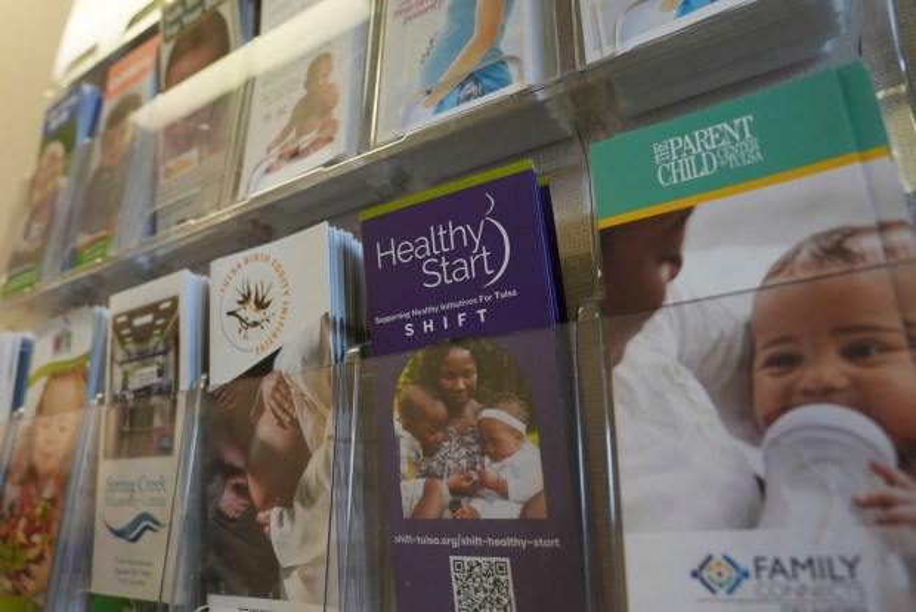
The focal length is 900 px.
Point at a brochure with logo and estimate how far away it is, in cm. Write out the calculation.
Pixel: (145, 430)
Edges: (121, 596), (166, 277)
Span in pixels = sqrt((166 - 121)^2 + (596 - 277)^2) = 322 px
Real span: about 20.6 cm
Depth = focal length * real span / span in pixels = 900 * 20.6 / 322 = 57.6 cm
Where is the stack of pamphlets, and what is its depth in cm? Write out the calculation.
Pixel: (120, 158)
Edges: (99, 259), (155, 14)
Span in pixels = sqrt((155 - 99)^2 + (259 - 14)^2) = 251 px
Real span: about 20.9 cm
Depth = focal length * real span / span in pixels = 900 * 20.9 / 251 = 74.9 cm
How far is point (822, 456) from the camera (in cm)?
34.2
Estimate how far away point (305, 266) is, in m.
0.511
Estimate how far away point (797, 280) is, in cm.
35.8
